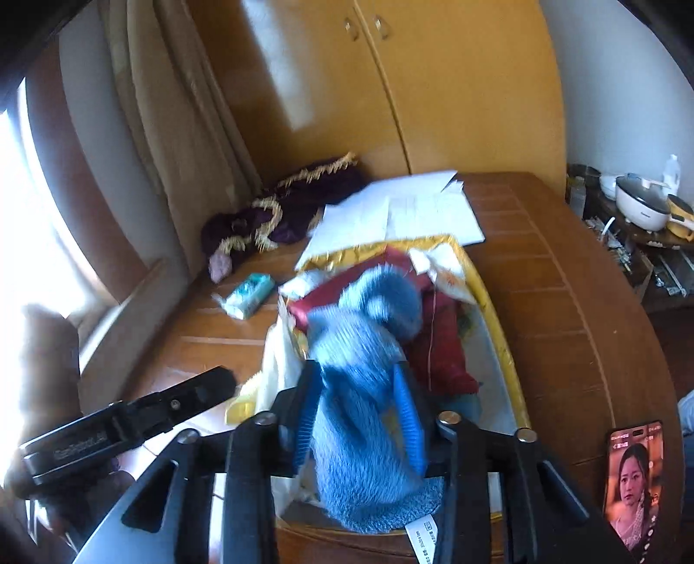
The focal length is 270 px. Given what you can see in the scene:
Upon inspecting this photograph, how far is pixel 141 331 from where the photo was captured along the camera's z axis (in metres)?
0.400

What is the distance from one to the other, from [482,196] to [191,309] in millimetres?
588

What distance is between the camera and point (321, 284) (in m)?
0.232

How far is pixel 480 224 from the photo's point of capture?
0.368 meters

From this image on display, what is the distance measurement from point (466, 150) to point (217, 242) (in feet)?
1.948

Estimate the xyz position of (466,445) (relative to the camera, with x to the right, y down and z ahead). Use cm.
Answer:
(3.2, 4.2, 6.3)

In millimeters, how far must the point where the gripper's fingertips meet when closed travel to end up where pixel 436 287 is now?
109

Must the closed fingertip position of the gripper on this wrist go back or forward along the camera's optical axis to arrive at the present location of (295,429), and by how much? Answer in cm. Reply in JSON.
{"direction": "back", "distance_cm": 5.5}

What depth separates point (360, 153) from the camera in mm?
589

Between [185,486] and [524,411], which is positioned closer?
[185,486]

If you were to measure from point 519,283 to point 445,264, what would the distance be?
9.2 cm

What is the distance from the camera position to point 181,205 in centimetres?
43.5

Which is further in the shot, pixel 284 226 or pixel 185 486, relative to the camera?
pixel 284 226

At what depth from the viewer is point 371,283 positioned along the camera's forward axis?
0.469 feet

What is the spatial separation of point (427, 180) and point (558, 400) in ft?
1.705

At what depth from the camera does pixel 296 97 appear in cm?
50.5

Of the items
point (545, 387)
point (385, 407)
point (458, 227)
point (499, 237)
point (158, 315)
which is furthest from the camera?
point (158, 315)

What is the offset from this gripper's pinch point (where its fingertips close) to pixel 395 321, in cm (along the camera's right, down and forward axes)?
(2.1, -2.4, 1.2)

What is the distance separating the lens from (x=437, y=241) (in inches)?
12.05

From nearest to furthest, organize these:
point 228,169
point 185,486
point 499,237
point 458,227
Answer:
point 185,486 → point 499,237 → point 458,227 → point 228,169

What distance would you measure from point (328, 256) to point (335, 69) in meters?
0.487

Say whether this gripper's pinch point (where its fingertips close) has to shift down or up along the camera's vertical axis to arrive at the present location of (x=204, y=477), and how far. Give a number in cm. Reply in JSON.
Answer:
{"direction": "down", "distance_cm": 1.7}

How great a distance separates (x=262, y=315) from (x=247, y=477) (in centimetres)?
32.2

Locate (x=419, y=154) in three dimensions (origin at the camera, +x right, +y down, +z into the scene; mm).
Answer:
(156, -341, 554)

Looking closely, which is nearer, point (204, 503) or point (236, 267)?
point (204, 503)

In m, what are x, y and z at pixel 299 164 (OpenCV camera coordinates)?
(-0.144, -0.355, 0.635)

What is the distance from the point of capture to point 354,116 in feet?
1.722
